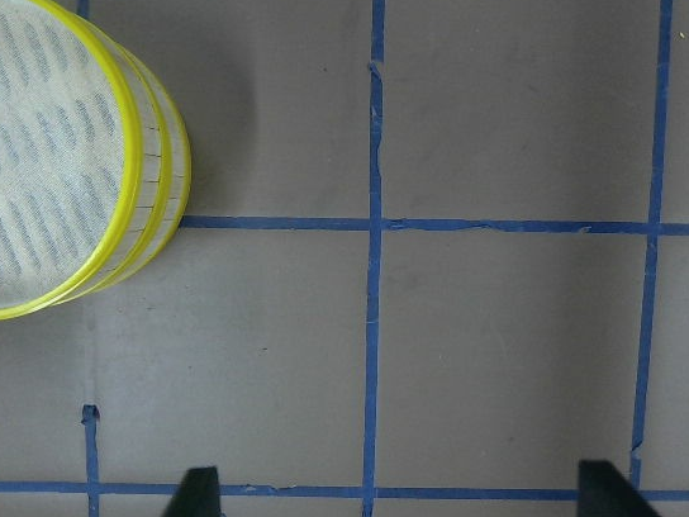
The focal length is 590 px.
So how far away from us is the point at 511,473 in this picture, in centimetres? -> 51.5 centimetres
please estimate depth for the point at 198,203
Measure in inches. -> 19.5 inches
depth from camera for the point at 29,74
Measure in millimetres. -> 399 millimetres
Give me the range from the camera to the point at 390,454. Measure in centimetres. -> 51.5 centimetres
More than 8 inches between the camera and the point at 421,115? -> yep
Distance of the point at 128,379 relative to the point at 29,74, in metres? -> 0.258 metres
